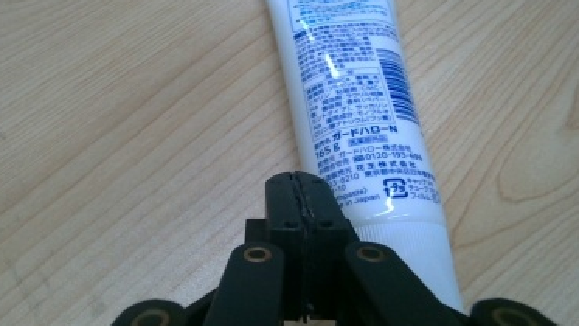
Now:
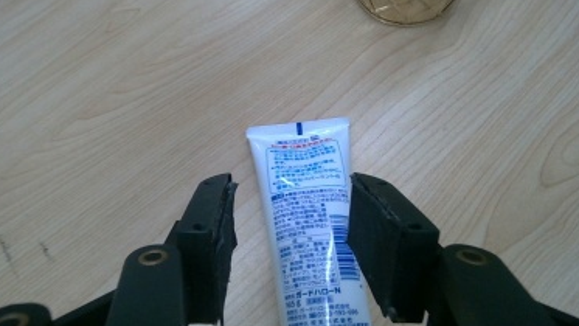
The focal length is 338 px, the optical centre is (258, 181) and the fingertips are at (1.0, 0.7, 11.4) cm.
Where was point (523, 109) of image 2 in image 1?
out of view
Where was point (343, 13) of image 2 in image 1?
out of view
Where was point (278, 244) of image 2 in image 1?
[305, 85]
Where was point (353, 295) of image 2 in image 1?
[413, 139]
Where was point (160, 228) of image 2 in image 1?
[145, 96]
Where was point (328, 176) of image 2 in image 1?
[370, 11]
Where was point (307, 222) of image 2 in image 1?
[346, 56]
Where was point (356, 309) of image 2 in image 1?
[419, 155]
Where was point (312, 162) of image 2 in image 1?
[348, 1]
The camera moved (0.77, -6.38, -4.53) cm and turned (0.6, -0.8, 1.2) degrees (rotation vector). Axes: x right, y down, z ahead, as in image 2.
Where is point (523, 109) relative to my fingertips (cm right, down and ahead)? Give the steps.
Same point in image 1: out of view, so can't triangulate
Depth ≈ 20.2 cm
Right of the camera ≈ 16.1 cm
Down from the camera ≈ -4.4 cm
Offset = (right, down, depth) - fingertips = (16.1, -4.4, 20.2) - (1.0, 0.7, 11.4) = (15.1, -5.1, 8.8) cm
Is that point where the fingertips would close? no
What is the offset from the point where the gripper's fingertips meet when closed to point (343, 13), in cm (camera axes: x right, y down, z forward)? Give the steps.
Same point in image 1: out of view, so can't triangulate
Depth ≈ 23.8 cm
Right of the camera ≈ 6.1 cm
Down from the camera ≈ -12.0 cm
Offset = (right, down, depth) - fingertips = (6.1, -12.0, 23.8) - (1.0, 0.7, 11.4) = (5.1, -12.7, 12.4) cm
Is that point where the fingertips would close? no
